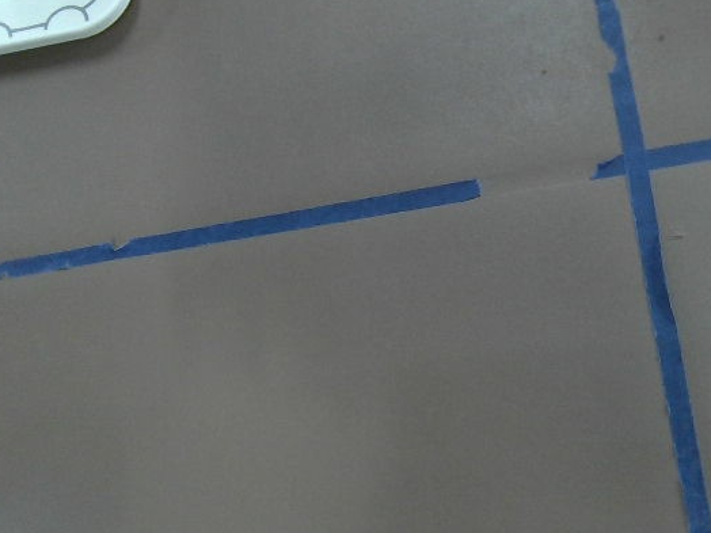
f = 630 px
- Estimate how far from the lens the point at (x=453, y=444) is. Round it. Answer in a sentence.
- Relative to the camera, the point at (x=453, y=444) sits at a depth of 29 centimeters.
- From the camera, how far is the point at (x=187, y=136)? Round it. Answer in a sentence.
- The point at (x=187, y=136) is at a depth of 34 centimeters.
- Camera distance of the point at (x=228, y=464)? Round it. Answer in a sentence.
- The camera sees the point at (x=228, y=464) at a depth of 31 centimeters.
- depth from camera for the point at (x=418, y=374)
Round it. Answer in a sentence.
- The camera sees the point at (x=418, y=374) at a depth of 30 centimeters.
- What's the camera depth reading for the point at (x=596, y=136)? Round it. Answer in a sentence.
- Along the camera's viewing axis, the point at (x=596, y=136) is 29 centimeters out.
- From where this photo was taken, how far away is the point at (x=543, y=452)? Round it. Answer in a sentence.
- Relative to the camera, the point at (x=543, y=452) sits at a depth of 28 centimeters.
